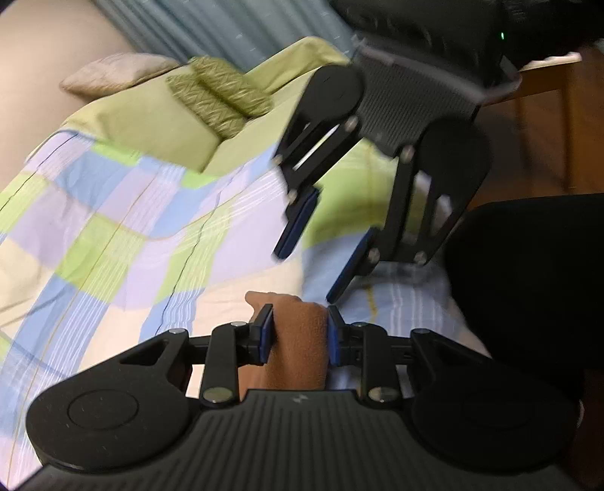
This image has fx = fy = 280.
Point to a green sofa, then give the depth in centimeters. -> (151, 117), 74.8 cm
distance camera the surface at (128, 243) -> about 52.1 cm
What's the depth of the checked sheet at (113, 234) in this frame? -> about 50.8 cm
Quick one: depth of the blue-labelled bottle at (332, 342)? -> blue-labelled bottle not found
